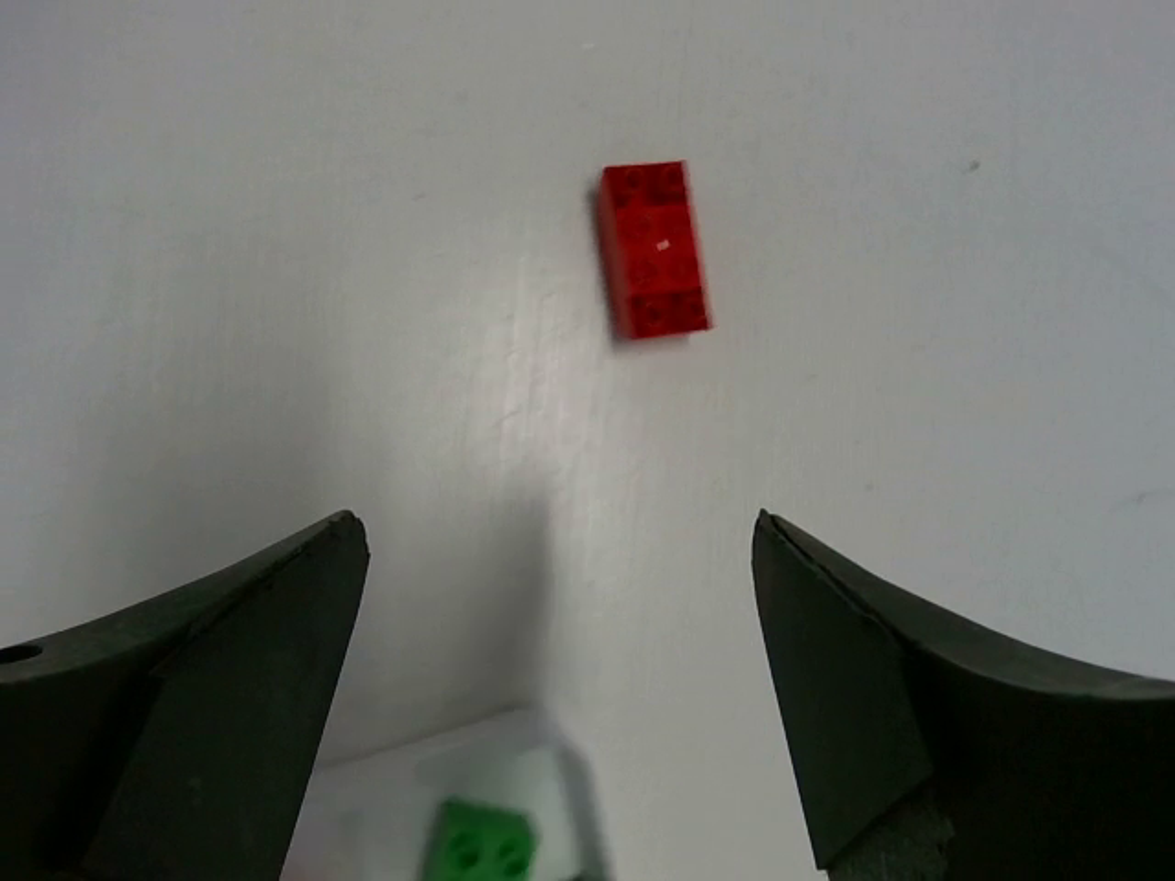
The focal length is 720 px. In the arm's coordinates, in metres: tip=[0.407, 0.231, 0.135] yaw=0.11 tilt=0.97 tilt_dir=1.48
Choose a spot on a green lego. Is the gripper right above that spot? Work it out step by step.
Green lego: pixel (483, 843)
Going straight down, the gripper lands at: (480, 513)
Offset right in the image ≈ 0.000 m
Offset up in the image ≈ -0.109 m
Image right, in the arm's axes = (cos(yaw), sin(yaw)) = (cos(0.11), sin(0.11)) = (0.994, 0.110)
Image up, in the arm's axes = (-sin(yaw), cos(yaw)) = (-0.110, 0.994)
Move = offset right × image right + offset up × image up = 0.000 × (0.994, 0.110) + (-0.109) × (-0.110, 0.994) = (0.012, -0.108) m
Goal = tip + move = (0.407, 0.231) + (0.012, -0.108) = (0.419, 0.123) m
Distance to move = √(0.012² + (-0.108)²) = 0.109 m
Lined up (within 0.02 m)? 0.109 ≥ 0.02, so no
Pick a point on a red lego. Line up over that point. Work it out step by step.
Red lego: pixel (647, 224)
Going straight down, the gripper lands at: (480, 513)
Offset right in the image ≈ 0.056 m
Offset up in the image ≈ 0.105 m
Image right, in the arm's axes = (cos(yaw), sin(yaw)) = (cos(0.11), sin(0.11)) = (0.994, 0.110)
Image up, in the arm's axes = (-sin(yaw), cos(yaw)) = (-0.110, 0.994)
Move = offset right × image right + offset up × image up = 0.056 × (0.994, 0.110) + 0.105 × (-0.110, 0.994) = (0.044, 0.111) m
Goal = tip + move = (0.407, 0.231) + (0.044, 0.111) = (0.451, 0.342) m
Distance to move = √(0.044² + 0.111²) = 0.119 m
Already lined up (within 0.02 m)? 0.119 ≥ 0.02, so no
